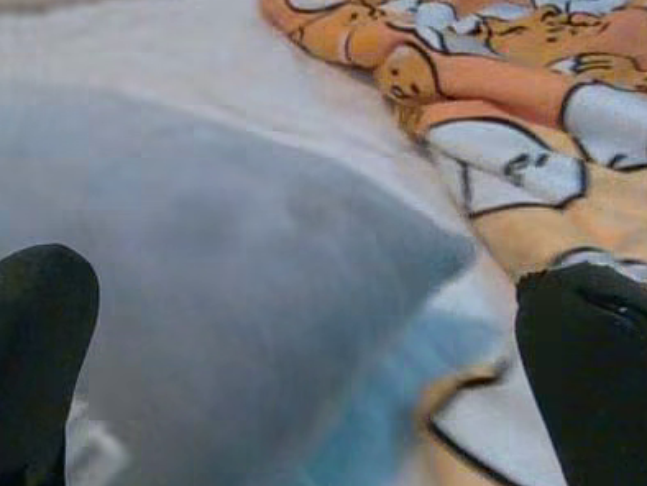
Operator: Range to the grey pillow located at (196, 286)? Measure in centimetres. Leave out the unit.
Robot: 25.1
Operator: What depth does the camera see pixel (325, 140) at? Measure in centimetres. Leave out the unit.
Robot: 63.5
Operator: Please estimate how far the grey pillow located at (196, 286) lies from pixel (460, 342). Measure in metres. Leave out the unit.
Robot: 0.200
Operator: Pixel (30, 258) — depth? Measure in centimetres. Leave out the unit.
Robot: 8.9
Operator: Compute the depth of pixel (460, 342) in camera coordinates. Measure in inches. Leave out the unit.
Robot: 15.7
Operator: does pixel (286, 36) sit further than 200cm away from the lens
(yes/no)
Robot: No.
